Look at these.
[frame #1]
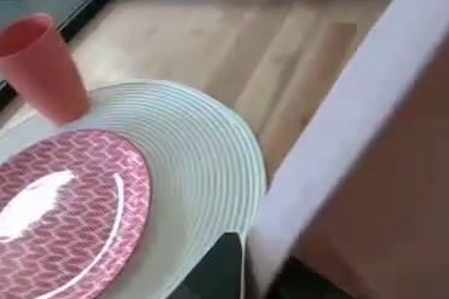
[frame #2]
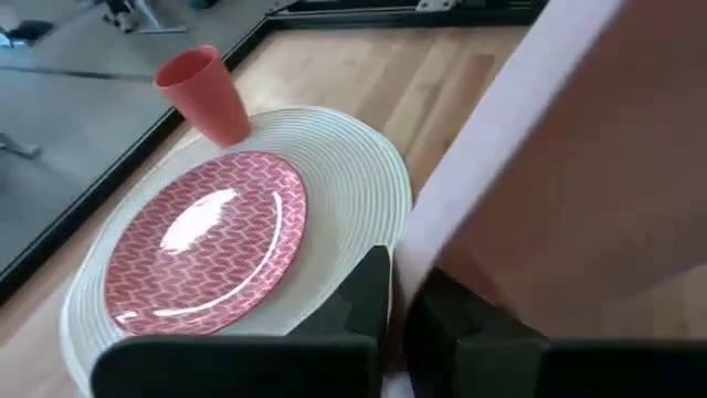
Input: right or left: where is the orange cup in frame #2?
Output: Left
